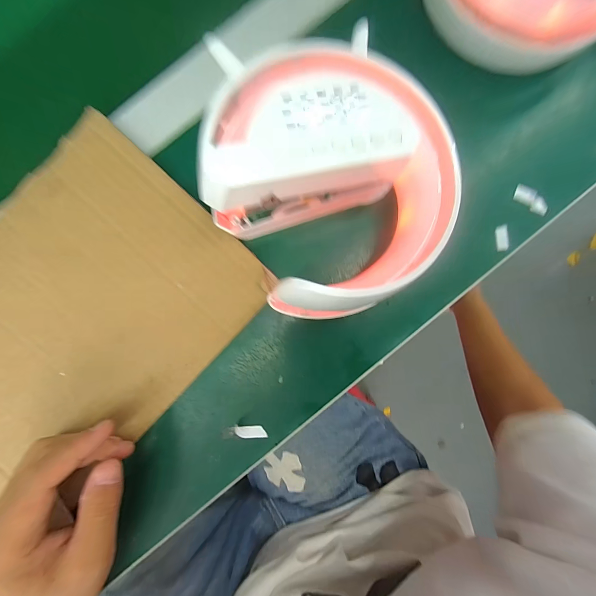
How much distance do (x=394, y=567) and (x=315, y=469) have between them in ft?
0.36

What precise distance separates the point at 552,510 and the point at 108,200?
40.0cm

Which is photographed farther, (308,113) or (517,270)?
(517,270)

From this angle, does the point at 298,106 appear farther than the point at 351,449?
No

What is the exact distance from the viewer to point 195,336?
0.740ft

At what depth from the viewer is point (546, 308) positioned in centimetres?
108.7

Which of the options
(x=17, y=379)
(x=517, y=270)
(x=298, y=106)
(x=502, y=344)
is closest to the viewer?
(x=298, y=106)

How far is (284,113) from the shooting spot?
0.15 meters

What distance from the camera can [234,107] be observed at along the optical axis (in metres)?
0.15

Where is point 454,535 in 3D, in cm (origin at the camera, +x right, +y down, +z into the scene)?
(16.6, 25.2, 30.3)

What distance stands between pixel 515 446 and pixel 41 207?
0.46 meters

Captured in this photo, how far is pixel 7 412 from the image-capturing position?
0.22 meters

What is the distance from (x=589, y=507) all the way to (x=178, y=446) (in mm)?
292

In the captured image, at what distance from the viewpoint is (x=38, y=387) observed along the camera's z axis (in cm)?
22.4

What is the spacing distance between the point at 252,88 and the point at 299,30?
0.474ft

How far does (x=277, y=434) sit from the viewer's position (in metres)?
0.23

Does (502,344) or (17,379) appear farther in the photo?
(502,344)

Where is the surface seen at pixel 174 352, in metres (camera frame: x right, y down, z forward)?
(-0.098, 0.043, 0.226)

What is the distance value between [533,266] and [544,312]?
0.600 feet

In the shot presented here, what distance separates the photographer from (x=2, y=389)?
0.22 m

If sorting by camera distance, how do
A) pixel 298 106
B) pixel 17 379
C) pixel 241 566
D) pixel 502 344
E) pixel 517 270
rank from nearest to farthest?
pixel 298 106 → pixel 17 379 → pixel 241 566 → pixel 502 344 → pixel 517 270

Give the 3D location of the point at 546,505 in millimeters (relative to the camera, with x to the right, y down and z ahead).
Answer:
(181, 151, 207)

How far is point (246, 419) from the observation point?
0.23 meters
